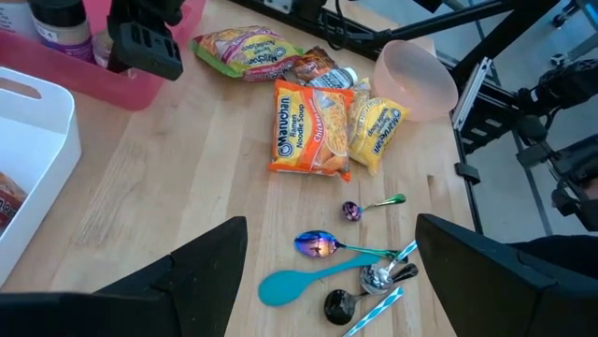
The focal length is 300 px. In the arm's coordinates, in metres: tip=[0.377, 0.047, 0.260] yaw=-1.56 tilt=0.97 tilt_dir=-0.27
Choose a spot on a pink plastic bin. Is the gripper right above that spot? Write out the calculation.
Pink plastic bin: at (25, 56)
Where the gripper would land: (218, 316)
Offset right in the picture ~ -0.247 m
Offset up in the picture ~ 0.236 m
Picture right, in the arm's axes = (cos(yaw), sin(yaw)) = (cos(-1.56), sin(-1.56)) = (0.011, -1.000)
Picture up, in the arm's axes = (-sin(yaw), cos(yaw)) = (1.000, 0.011)
Move = offset right * picture right + offset up * picture up = -0.247 * (0.011, -1.000) + 0.236 * (1.000, 0.011) = (0.233, 0.250) m
Goal = tip + move = (0.377, 0.047) + (0.233, 0.250) = (0.610, 0.297) m
Length of the move = sqrt(0.233**2 + 0.250**2) = 0.342 m
Lined up (within 0.02 m)? 0.342 >= 0.02, so no
